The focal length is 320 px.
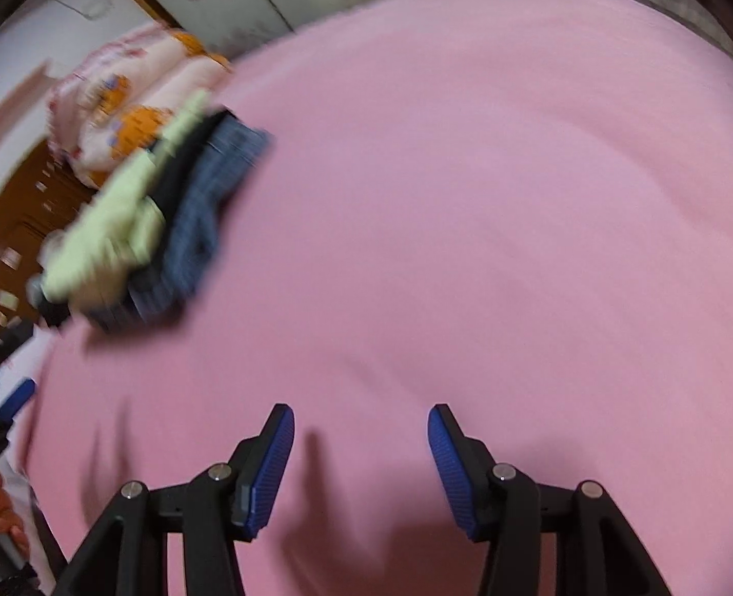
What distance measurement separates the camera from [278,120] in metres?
0.419

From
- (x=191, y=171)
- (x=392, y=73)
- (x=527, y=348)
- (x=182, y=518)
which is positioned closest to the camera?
(x=182, y=518)

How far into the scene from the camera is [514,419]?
4.78 inches

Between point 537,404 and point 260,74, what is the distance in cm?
103.5

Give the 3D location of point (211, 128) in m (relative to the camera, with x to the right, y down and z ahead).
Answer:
(-0.171, -0.195, 0.287)

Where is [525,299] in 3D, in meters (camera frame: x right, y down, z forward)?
(0.080, -0.001, 0.147)

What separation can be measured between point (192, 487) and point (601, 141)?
309mm

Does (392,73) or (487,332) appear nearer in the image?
(487,332)

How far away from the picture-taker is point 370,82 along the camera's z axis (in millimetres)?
366

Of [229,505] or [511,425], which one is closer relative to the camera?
[229,505]

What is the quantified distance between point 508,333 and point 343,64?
565mm

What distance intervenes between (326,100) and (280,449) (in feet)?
1.452

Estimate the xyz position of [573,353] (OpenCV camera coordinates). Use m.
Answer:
(0.098, 0.024, 0.125)

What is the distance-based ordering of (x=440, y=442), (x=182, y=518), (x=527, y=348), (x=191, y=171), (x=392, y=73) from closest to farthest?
(x=182, y=518) → (x=440, y=442) → (x=527, y=348) → (x=191, y=171) → (x=392, y=73)

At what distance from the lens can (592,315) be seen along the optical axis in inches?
5.06

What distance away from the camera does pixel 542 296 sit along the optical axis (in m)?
0.143

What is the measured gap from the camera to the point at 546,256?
15.3 cm

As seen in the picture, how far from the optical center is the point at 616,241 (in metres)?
0.140

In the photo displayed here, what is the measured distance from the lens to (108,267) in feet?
0.711

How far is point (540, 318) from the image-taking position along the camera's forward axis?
0.139 m

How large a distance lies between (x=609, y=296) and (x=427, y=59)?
0.407 m

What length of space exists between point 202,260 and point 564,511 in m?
0.310

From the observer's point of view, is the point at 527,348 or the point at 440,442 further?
the point at 527,348
